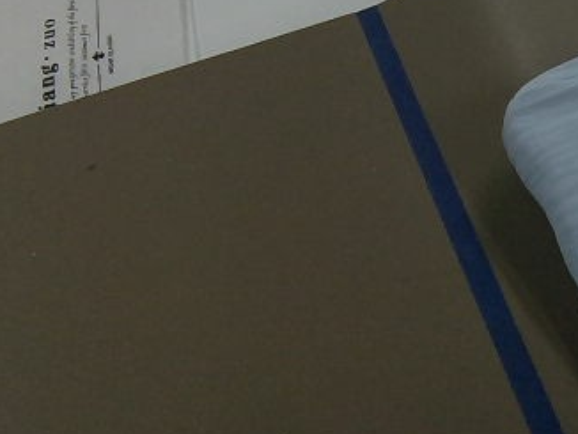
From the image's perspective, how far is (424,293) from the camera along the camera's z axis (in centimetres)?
30.2

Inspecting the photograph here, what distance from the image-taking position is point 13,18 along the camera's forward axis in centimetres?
56.4

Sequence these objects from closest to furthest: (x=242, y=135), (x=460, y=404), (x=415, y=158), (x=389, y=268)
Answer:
(x=460, y=404), (x=389, y=268), (x=415, y=158), (x=242, y=135)

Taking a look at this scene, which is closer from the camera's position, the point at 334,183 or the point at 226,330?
the point at 226,330

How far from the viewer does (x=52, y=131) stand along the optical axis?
375mm

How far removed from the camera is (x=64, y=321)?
328mm

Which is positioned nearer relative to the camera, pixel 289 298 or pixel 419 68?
pixel 289 298

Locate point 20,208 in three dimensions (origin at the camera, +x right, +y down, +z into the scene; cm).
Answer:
(-11.0, -0.4, 35.9)

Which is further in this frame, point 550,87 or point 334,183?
point 334,183

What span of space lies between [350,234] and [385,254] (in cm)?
1.7

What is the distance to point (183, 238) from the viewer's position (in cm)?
33.5

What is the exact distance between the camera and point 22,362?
32.4 centimetres

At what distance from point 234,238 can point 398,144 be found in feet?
0.249

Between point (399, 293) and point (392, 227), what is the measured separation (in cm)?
2.8

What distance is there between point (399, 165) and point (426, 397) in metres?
0.095

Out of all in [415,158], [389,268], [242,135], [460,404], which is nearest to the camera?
[460,404]

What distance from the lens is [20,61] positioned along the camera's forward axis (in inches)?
21.40

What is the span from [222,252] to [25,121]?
11.9 centimetres

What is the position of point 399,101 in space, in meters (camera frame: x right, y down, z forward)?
(0.047, -0.049, 0.345)

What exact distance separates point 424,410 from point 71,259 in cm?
15.3

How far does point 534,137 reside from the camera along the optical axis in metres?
0.288

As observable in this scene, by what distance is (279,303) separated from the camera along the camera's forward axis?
31.2 cm

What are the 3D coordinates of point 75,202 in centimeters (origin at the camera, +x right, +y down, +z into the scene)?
(-8.7, -0.6, 35.4)
